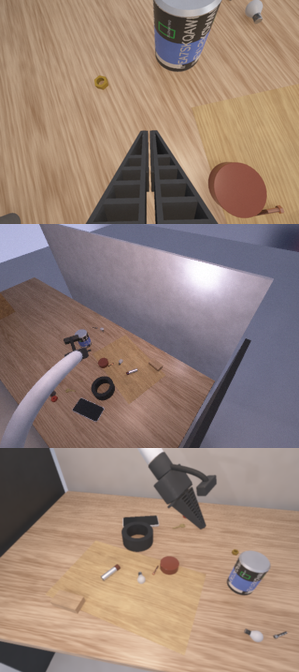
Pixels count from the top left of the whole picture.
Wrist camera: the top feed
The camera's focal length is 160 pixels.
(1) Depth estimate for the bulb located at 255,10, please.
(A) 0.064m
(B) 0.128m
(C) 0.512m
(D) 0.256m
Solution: (D) 0.256m
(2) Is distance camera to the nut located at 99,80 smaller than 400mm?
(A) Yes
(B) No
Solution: (A) Yes
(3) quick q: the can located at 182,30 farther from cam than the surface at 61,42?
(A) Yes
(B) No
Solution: (B) No
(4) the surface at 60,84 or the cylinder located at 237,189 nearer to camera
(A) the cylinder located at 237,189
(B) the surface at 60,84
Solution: (A) the cylinder located at 237,189
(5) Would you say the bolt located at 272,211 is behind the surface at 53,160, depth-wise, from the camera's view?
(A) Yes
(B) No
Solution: (B) No
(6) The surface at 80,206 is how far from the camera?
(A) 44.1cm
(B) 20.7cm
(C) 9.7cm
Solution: (B) 20.7cm
